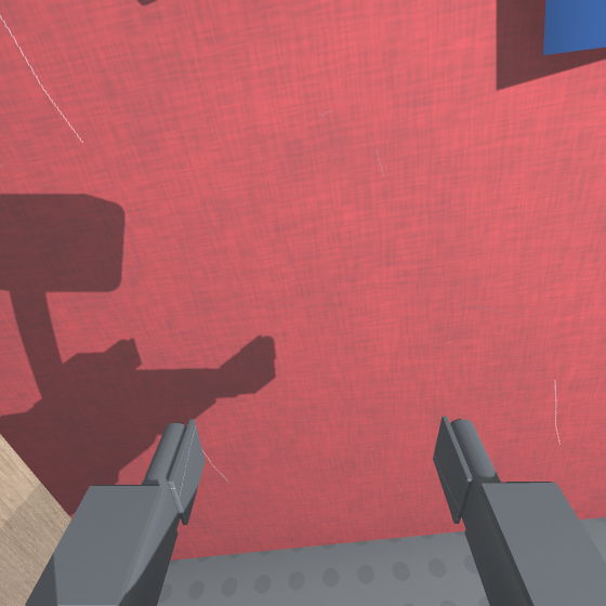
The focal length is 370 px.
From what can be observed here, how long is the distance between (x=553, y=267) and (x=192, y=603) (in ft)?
1.459

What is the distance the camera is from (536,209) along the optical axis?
217mm

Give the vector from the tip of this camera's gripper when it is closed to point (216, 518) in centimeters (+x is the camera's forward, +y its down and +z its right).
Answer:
(25.3, 17.2, -9.1)

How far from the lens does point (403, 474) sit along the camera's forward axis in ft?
1.111

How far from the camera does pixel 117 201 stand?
213 mm

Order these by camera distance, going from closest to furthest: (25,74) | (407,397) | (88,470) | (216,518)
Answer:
(25,74) → (407,397) → (88,470) → (216,518)

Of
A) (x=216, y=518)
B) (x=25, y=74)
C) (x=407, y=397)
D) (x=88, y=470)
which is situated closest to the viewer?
(x=25, y=74)

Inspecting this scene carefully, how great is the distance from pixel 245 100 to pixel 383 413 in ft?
0.792

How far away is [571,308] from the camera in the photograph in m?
0.251

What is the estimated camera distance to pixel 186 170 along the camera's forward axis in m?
0.205

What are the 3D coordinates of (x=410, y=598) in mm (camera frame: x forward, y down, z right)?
(348, 277, 101)

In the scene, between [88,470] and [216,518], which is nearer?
[88,470]

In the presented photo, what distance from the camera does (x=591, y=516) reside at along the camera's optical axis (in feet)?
1.230

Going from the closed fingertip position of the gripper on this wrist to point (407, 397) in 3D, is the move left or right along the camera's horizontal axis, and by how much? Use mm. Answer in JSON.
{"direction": "right", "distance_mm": 77}

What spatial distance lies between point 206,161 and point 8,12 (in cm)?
10.4

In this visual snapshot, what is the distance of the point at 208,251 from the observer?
0.750 feet

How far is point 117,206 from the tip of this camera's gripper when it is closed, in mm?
177

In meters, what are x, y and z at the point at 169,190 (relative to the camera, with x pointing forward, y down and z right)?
(0.210, -0.063, -0.075)

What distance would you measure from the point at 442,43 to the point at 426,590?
0.434 metres

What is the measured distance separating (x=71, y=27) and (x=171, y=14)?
0.047 metres

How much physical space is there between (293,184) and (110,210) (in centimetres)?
10.7

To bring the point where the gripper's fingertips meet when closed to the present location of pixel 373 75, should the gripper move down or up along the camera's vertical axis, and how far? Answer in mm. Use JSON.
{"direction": "up", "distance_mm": 155}

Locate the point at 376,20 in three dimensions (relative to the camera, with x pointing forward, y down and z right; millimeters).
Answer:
(172, -131, 34)

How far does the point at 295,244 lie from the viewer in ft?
0.743

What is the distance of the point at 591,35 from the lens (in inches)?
5.83
